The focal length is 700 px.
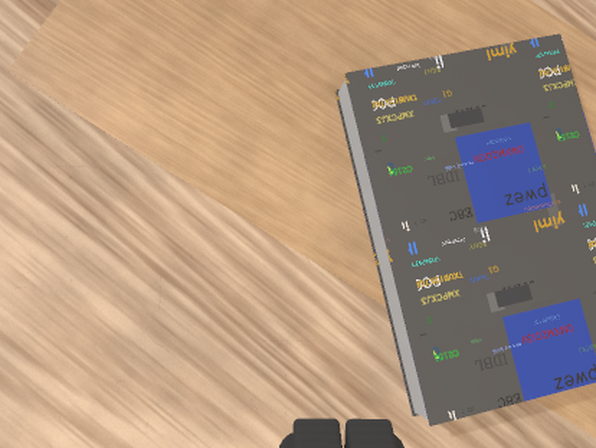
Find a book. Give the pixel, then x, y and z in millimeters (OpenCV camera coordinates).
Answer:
(491, 228), at (109, 2, 395)

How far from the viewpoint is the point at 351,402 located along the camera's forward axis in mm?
409

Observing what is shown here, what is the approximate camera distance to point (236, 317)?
40.7 cm

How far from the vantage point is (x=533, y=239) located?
1.302 ft

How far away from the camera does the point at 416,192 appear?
1.286 feet

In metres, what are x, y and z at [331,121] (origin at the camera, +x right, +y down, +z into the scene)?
(0.021, -0.063, 0.426)

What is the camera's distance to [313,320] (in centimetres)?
41.2

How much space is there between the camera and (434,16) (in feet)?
1.449

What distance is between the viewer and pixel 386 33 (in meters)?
0.437

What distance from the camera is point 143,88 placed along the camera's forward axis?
415 mm
